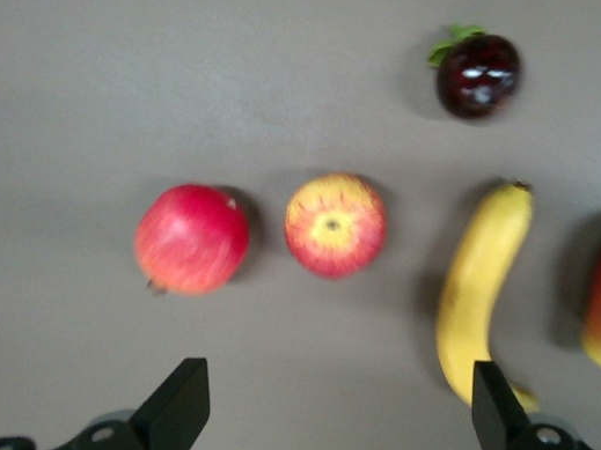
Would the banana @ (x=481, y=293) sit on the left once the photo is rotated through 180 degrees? Yes.
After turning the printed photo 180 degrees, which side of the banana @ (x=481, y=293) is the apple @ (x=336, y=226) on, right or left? Right.
